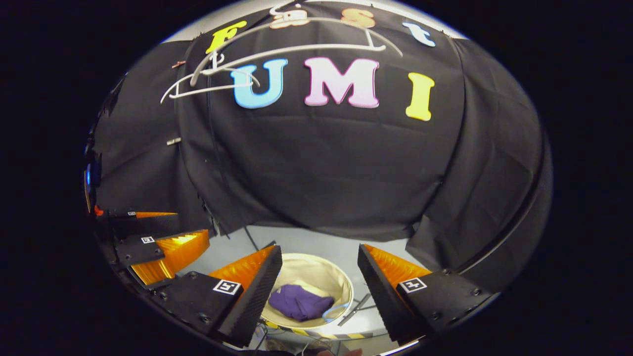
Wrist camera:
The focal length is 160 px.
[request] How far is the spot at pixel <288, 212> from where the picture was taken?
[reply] approximately 102.0 cm
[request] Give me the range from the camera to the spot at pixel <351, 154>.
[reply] approximately 75.5 cm
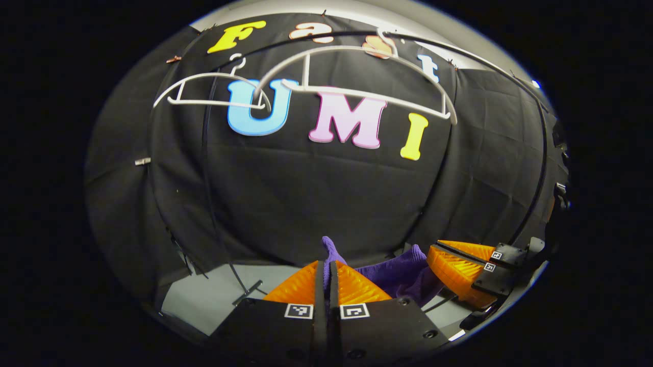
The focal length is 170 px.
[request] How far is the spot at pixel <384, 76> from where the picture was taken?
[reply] approximately 60.9 cm
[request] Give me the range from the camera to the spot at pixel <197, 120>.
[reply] approximately 52.8 cm
